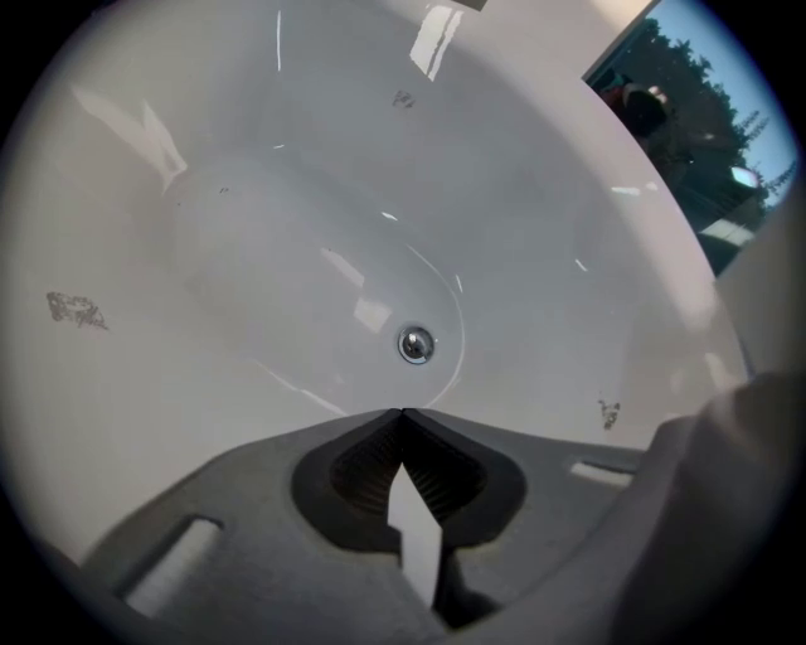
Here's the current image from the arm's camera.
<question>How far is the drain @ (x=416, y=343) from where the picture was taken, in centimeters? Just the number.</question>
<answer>35</answer>
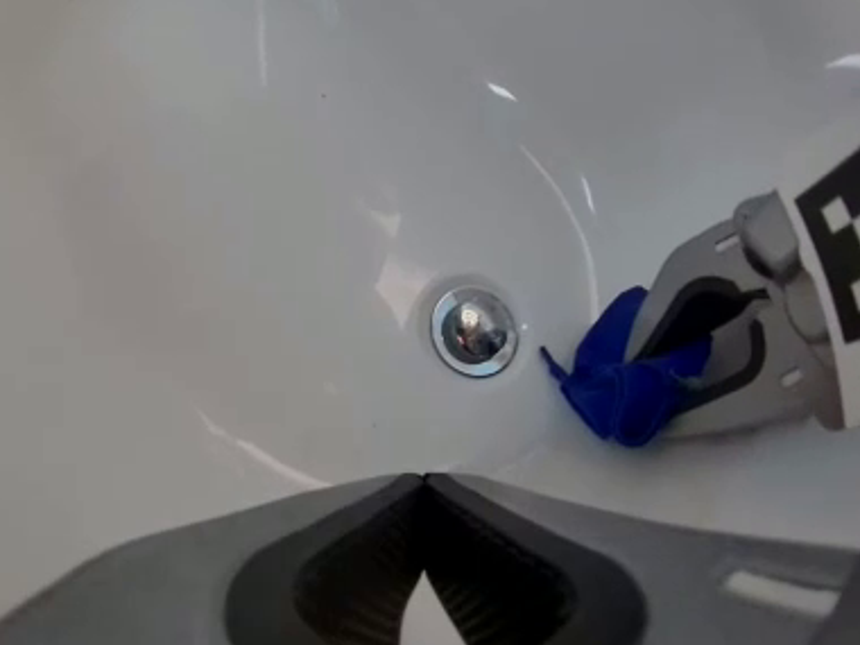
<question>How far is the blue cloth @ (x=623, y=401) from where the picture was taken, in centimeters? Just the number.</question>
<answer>18</answer>
